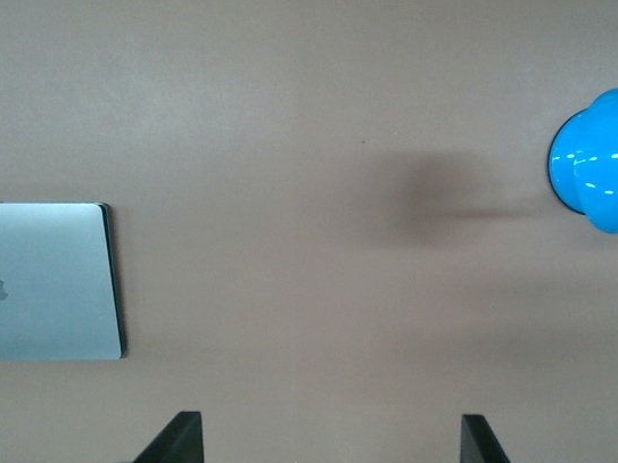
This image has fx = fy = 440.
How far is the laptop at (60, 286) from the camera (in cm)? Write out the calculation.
Physical span ≈ 21.3 cm
Edges: (60, 203), (60, 358)
Span in the image = 358 - 203 = 155 px
Depth = focal length * physical span / span in the image = 440 * 21.3 / 155 = 60.5 cm
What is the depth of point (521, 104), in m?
0.558
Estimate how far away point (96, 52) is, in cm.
52.8
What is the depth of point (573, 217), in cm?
59.0
